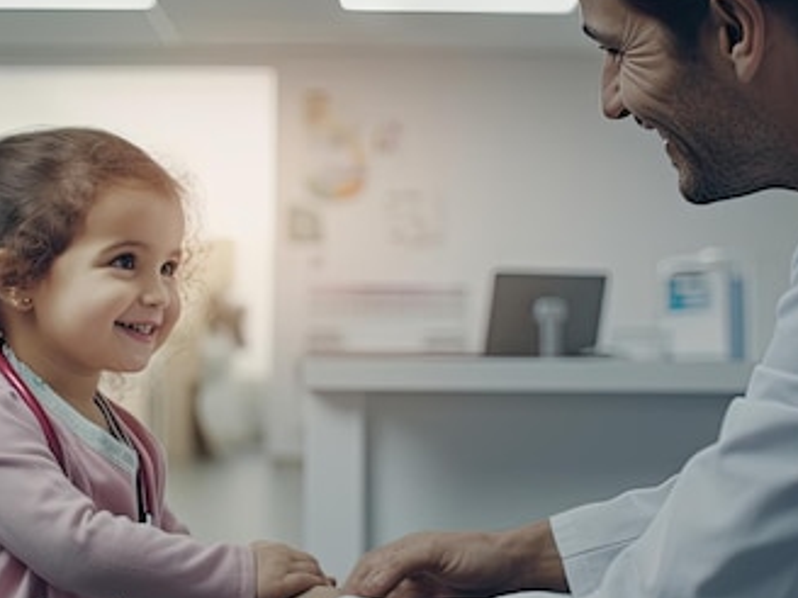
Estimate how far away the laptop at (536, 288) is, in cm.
330.5
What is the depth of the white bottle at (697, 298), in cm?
286.8
